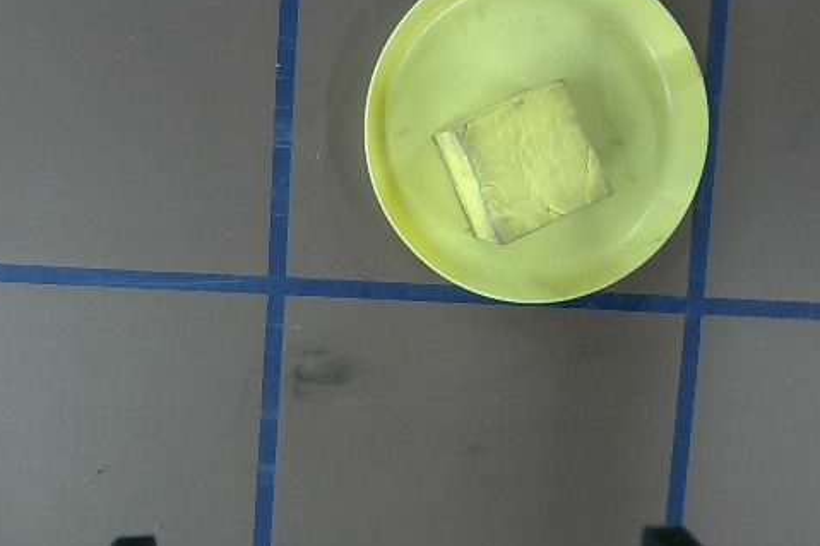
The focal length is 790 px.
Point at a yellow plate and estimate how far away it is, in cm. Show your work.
Position in the image: (519, 23)
Edges: (365, 127), (706, 127)
Size in pixels = 706 − 365 = 341 px
Actual size ≈ 18.6 cm
Distance = focal length × actual size / size in pixels = 790 × 18.6 / 341 = 43.1 cm
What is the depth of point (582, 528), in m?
0.46
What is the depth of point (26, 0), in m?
0.42
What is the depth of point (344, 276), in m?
0.44
